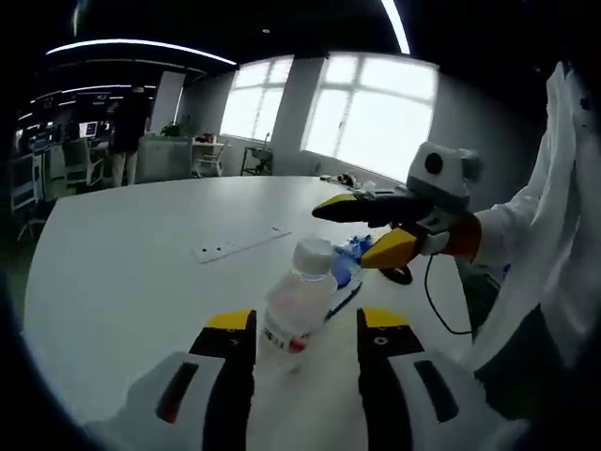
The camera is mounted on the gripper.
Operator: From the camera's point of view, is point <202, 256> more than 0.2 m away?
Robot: yes
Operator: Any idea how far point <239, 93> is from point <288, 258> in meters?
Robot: 4.50 m
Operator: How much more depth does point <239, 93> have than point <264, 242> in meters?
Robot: 3.03 m
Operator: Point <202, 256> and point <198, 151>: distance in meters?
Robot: 3.31 m
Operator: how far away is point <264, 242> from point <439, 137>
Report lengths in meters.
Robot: 2.43 m
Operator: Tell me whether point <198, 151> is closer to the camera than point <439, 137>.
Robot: no
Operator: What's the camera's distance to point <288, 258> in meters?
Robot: 0.44 m
